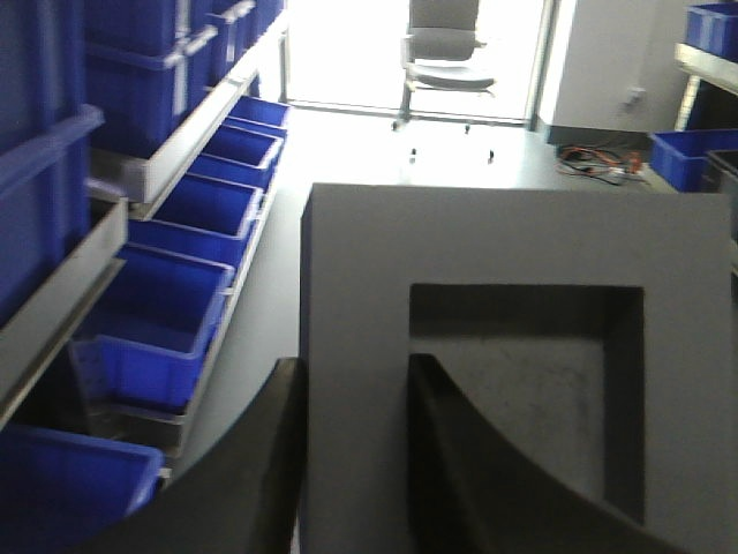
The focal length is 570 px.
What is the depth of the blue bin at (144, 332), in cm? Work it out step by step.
Physical span ≈ 36.3 cm
Endpoints: (119, 402), (173, 254)
Span in pixels = sqrt((173 - 119)^2 + (402 - 254)^2) = 158 px
Distance from the camera = focal length * physical span / span in pixels = 570 * 36.3 / 158 = 131.0 cm
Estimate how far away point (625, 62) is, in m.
3.34
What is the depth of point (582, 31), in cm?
327.4
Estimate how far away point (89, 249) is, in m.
0.70
